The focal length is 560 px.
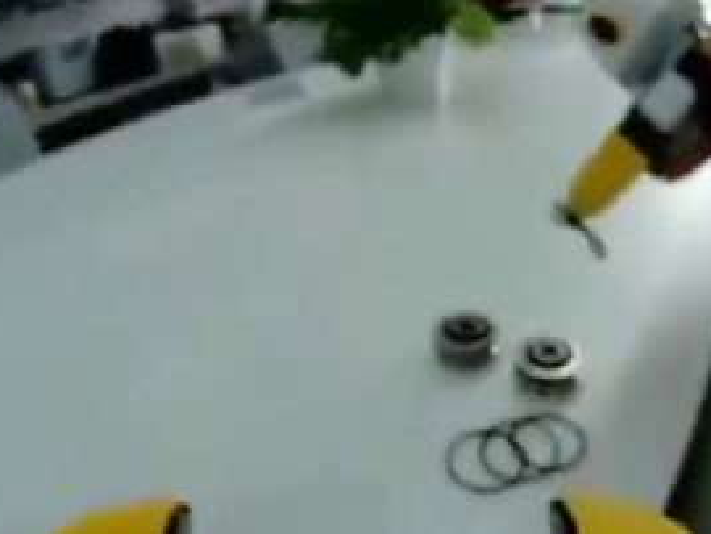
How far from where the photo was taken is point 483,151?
730 mm

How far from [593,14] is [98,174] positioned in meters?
0.79

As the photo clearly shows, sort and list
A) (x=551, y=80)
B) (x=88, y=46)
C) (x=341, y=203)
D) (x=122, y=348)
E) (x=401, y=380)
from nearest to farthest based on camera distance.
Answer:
1. (x=401, y=380)
2. (x=122, y=348)
3. (x=341, y=203)
4. (x=551, y=80)
5. (x=88, y=46)

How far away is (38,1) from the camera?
2153 millimetres

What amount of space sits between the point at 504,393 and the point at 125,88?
89.71 inches

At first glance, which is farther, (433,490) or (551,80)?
(551,80)

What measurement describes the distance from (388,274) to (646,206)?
292 mm

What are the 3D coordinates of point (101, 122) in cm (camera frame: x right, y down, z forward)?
(-123.8, -69.5, 246.0)

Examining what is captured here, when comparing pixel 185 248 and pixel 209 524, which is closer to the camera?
pixel 209 524

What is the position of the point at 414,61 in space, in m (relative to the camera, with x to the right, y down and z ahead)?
(0.106, -0.365, 0.947)

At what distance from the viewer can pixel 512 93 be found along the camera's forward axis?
1027mm

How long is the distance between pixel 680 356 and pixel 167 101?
2.79 m

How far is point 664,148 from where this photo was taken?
264 mm

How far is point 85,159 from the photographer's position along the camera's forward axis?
0.96m

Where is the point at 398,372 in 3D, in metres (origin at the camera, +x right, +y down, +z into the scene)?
(0.028, 0.069, 0.361)

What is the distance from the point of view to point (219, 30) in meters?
2.77

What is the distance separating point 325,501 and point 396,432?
61 millimetres

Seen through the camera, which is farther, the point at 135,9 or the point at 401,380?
the point at 135,9

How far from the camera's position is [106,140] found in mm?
1068

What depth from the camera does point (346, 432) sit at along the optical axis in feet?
1.04

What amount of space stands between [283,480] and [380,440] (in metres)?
0.06

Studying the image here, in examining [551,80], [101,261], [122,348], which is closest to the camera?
[122,348]

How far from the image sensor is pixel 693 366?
1.044 feet
